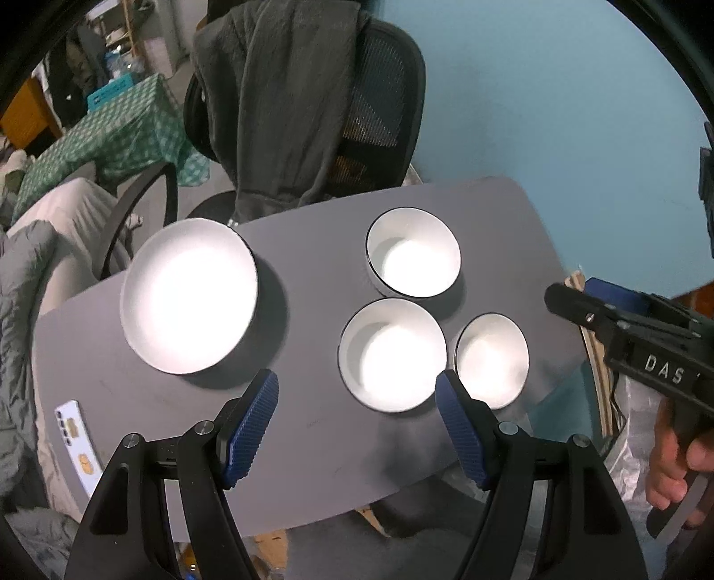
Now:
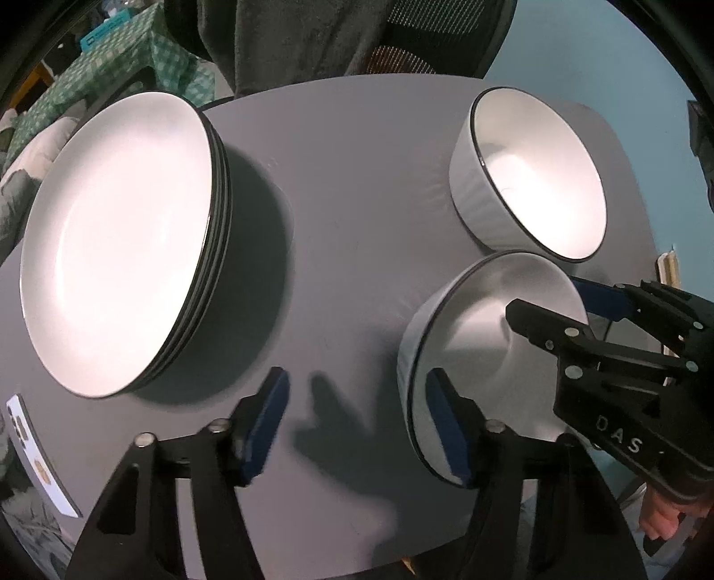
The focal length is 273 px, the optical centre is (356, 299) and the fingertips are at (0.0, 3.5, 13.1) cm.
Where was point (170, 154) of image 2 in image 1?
[222, 257]
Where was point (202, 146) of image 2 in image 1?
[244, 258]
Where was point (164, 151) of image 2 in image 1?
[218, 255]
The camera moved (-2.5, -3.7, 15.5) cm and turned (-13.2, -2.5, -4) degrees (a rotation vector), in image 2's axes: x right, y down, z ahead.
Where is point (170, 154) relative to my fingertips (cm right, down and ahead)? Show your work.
Match in image 1: (222, 257)
Lens distortion: too large to triangulate
Depth by eye ≈ 12.1 cm
Right of the camera ≈ -11.4 cm
Down from the camera ≈ -8.9 cm
From the fingertips = (right, down, depth) − fingertips = (-11.4, -8.9, 12.1) − (0.0, 3.5, 13.1) = (-11.4, -12.4, -1.0) cm
Between the fingers? no
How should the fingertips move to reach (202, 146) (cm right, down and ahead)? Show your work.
Match in image 1: (244, 258)
Lens distortion: too large to triangulate
Depth by eye ≈ 11.4 cm
Right of the camera ≈ -8.3 cm
Down from the camera ≈ -8.3 cm
From the fingertips = (right, down, depth) − fingertips = (-8.3, -8.3, 11.4) − (0.0, 3.5, 13.1) = (-8.3, -11.8, -1.7) cm
Between the fingers? no
